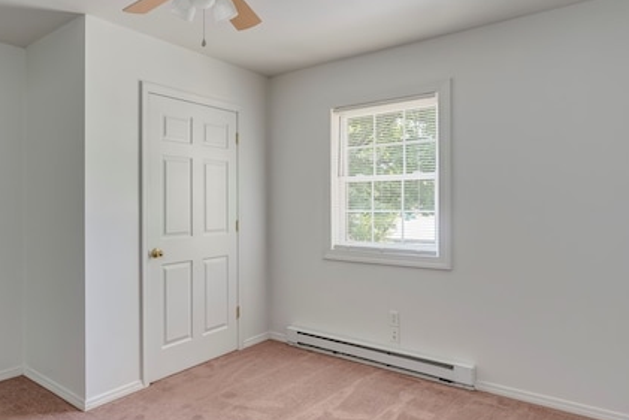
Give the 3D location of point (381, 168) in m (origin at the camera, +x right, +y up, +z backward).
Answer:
(0.51, 0.34, -3.60)

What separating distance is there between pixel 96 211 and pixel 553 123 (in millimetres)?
2887

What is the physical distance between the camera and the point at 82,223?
2574 millimetres

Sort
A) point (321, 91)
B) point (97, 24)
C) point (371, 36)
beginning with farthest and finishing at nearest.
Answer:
point (321, 91), point (371, 36), point (97, 24)

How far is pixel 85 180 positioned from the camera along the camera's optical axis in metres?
2.57

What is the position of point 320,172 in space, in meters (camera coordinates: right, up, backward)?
(0.03, 0.32, -3.80)

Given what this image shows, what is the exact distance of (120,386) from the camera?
2.74m

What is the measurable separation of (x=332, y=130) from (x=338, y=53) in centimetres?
62

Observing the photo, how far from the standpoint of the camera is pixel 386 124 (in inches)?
141

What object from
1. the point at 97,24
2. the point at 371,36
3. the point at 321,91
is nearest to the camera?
the point at 97,24

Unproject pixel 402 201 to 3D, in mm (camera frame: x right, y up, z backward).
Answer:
(653, 70, -3494)

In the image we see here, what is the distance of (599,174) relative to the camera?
2.77 m

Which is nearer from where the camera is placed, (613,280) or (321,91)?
(613,280)

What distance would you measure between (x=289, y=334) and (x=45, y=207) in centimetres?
225

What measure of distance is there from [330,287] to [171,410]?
1.63m

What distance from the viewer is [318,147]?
12.5 feet

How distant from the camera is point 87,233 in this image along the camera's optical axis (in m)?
2.58

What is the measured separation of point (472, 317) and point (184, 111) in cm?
253

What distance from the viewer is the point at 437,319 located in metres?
3.27

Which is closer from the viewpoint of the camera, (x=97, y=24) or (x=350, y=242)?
(x=97, y=24)

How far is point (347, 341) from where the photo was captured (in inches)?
140

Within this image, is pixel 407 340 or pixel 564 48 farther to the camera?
pixel 407 340

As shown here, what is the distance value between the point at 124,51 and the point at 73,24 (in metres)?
0.34
